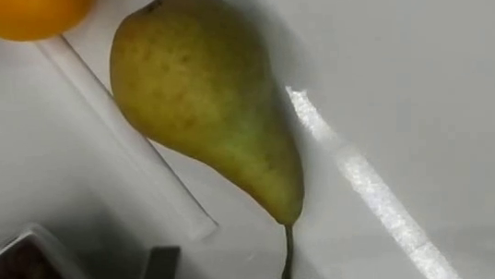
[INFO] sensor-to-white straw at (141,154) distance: 33.2 centimetres
